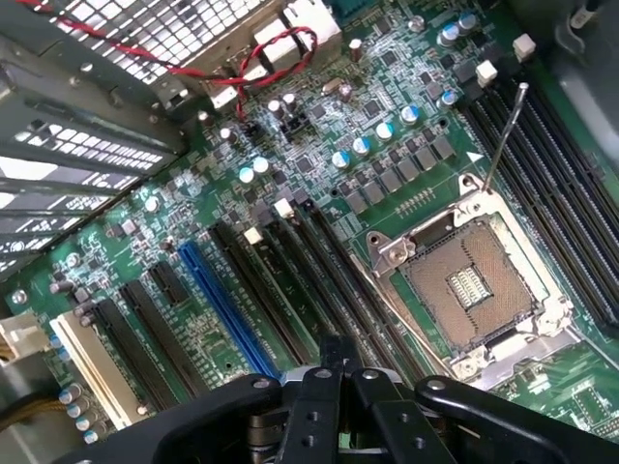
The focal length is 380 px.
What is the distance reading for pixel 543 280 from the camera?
0.194 m

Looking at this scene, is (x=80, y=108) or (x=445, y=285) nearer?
(x=80, y=108)

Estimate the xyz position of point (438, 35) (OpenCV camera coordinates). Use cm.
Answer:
(6.6, -10.3, 19.3)

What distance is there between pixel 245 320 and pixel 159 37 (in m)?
0.141

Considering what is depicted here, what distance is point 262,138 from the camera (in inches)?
8.05

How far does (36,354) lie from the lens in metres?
0.223

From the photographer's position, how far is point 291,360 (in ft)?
0.667

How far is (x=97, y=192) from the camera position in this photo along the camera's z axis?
192mm

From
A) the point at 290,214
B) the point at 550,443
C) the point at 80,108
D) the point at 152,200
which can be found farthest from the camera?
the point at 152,200

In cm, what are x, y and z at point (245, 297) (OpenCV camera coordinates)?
(-3.5, 3.4, 21.1)

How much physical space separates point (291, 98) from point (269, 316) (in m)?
0.112

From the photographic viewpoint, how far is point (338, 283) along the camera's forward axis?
0.201 metres

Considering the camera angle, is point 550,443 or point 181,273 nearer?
point 550,443

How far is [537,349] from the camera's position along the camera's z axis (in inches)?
7.30

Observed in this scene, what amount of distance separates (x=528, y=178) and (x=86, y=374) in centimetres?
25.6

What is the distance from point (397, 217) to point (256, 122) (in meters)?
0.087

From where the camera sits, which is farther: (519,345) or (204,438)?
(519,345)

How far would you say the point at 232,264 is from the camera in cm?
20.0

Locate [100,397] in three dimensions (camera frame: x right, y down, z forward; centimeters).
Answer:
(-11.4, 8.8, 20.6)

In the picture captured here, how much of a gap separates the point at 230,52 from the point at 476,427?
18.1 cm

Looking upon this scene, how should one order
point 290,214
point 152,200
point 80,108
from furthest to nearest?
point 152,200, point 290,214, point 80,108

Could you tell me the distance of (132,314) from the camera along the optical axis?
0.717 ft

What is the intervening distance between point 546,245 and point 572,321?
0.042 meters
